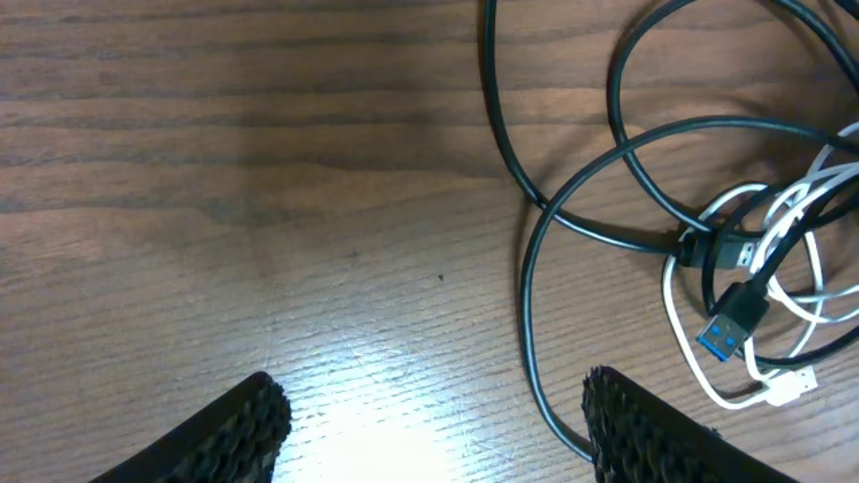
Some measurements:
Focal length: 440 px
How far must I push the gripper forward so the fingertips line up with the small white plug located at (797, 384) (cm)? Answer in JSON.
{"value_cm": 8.9}
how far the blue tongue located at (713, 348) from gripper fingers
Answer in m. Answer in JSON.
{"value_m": 0.141}
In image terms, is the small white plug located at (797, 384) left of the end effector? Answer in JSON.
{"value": false}
